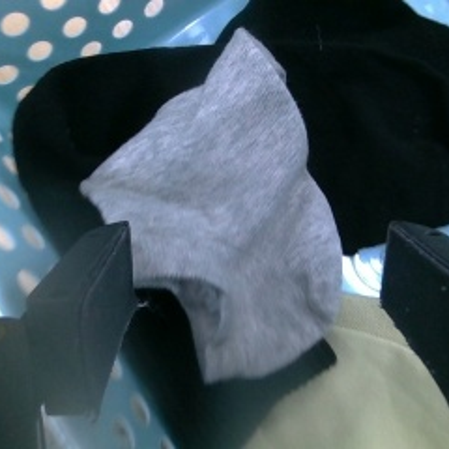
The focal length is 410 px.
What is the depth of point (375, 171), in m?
0.151
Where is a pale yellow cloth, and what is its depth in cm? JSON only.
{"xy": [369, 406], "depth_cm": 15.6}
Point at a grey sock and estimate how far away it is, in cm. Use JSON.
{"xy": [210, 188], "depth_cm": 13.3}
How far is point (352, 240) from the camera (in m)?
0.160
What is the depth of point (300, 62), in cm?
15.7
